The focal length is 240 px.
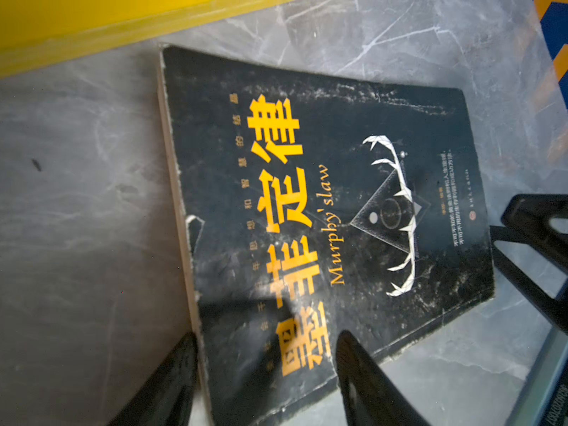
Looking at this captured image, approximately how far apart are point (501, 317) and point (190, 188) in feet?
0.902

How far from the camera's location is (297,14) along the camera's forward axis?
143mm

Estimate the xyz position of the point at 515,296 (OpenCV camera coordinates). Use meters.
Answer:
(0.210, 0.071, 0.233)

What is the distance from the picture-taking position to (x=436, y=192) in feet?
0.541

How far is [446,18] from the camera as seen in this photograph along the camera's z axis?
217 millimetres

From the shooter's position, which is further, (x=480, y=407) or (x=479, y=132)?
(x=479, y=132)

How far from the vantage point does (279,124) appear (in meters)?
0.109

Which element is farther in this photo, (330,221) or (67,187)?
(330,221)

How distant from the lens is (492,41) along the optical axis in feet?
0.828

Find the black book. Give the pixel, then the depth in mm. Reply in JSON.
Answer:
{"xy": [323, 202], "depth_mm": 120}

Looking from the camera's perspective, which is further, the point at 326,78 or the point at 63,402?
the point at 326,78

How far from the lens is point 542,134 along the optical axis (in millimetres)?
288

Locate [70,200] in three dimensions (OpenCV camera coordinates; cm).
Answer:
(-8.3, -0.4, 8.7)

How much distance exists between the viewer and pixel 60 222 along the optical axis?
0.279 feet

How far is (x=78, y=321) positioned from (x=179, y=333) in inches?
1.48

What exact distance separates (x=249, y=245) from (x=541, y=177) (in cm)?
34.7

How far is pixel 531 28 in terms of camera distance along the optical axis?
0.978ft

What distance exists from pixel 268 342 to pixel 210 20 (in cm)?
14.4
